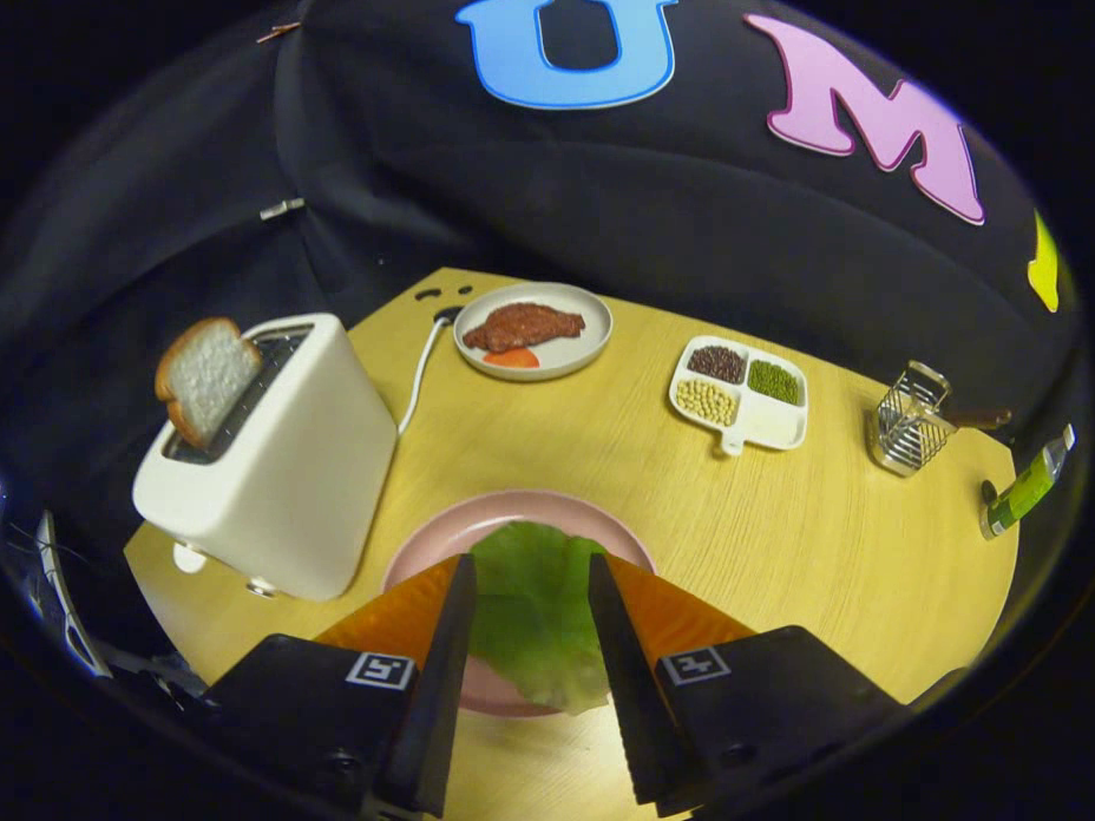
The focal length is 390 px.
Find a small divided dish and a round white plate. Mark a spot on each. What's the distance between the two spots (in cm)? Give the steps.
Small divided dish: pixel (767, 424), depth ≈ 34.3 cm
Round white plate: pixel (563, 353), depth ≈ 45.5 cm
Offset in the image plane ≈ 22.3 cm
Depth offset = 45.5 − 34.3 = 11.2 cm
Distance = √(offset in the image plane² + depth offset²) = √(22.3² + 11.2²) = 25.0 cm
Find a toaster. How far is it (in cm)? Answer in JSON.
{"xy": [259, 500], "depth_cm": 17.4}
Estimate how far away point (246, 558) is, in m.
0.17
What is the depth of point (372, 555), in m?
0.29
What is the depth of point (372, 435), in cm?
31.5
